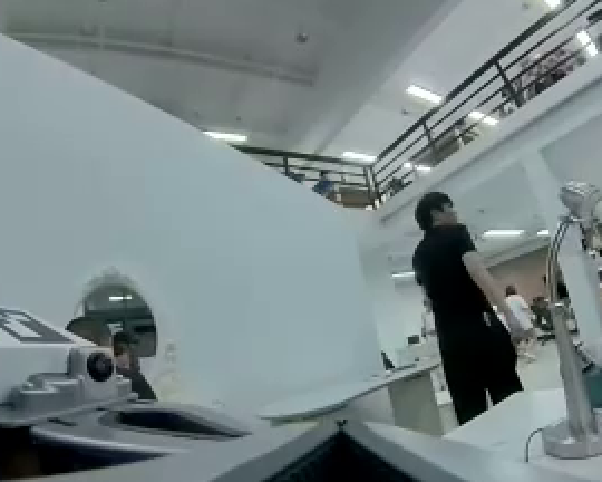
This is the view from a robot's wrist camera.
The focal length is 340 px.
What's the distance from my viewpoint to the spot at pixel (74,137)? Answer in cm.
The spot at pixel (74,137) sits about 192.1 centimetres away.
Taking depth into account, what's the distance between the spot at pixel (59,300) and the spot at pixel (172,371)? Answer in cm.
Somewhere around 70.8 centimetres.
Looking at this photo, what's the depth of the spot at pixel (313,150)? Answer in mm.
Maybe 6960 millimetres.
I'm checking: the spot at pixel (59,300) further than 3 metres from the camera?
no
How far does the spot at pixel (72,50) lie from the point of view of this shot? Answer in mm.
4786 millimetres from the camera.
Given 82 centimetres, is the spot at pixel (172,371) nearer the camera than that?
no
